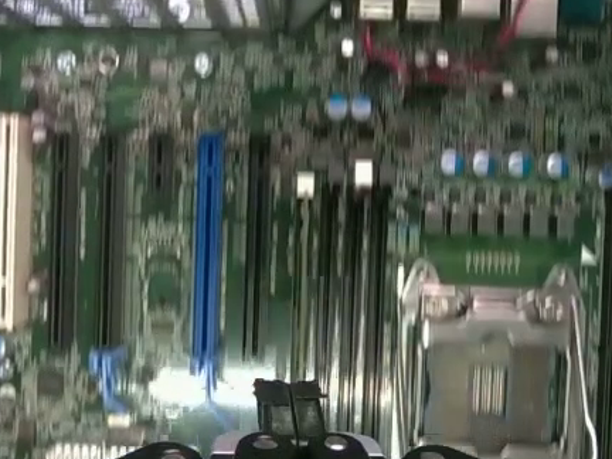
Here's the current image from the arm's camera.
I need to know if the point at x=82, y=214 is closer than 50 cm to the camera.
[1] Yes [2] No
1
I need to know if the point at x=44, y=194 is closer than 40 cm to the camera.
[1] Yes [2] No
1
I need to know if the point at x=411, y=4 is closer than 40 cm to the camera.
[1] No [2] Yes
2
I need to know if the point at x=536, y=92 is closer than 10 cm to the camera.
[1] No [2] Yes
1
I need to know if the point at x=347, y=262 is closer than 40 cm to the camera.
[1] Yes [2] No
1
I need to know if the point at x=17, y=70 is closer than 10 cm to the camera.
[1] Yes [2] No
2
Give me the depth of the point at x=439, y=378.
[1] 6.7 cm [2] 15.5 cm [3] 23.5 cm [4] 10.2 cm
3
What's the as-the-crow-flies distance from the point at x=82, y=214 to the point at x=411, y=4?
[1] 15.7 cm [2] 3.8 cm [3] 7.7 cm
1
